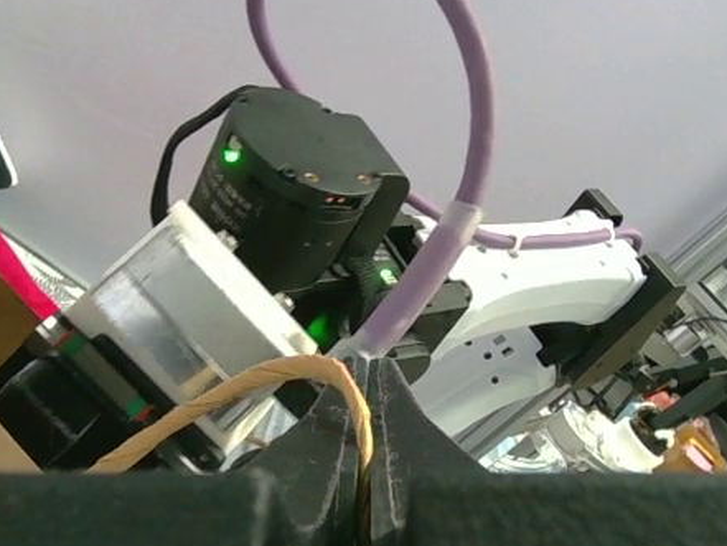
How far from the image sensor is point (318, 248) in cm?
24.1

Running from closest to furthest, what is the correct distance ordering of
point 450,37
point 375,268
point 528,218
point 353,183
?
point 353,183, point 375,268, point 450,37, point 528,218

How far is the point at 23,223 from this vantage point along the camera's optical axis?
2.597 ft

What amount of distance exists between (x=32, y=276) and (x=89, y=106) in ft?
0.60

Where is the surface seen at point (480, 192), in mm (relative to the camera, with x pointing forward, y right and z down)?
(178, 30, -20)

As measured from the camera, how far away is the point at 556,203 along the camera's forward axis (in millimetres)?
761

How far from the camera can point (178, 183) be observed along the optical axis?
767mm

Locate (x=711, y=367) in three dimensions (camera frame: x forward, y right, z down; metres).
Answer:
(1.317, 0.658, 0.177)

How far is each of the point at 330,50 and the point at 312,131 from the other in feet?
1.59

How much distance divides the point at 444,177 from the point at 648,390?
81.4 centimetres

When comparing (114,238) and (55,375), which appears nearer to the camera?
(55,375)

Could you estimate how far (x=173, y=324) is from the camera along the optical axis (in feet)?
0.49

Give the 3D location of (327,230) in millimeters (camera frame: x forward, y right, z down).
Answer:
(236, -12, -14)

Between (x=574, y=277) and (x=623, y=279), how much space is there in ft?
0.17

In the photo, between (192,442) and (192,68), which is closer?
(192,442)

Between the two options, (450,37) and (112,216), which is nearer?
(450,37)

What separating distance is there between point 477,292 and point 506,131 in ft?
1.36

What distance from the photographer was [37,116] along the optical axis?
0.74 m

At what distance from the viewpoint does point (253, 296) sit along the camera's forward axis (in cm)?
16.0

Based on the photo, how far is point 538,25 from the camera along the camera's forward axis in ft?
2.24

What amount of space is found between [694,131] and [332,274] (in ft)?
1.93

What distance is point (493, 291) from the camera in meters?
0.36

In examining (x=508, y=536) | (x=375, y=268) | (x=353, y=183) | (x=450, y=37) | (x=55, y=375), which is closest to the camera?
(x=508, y=536)
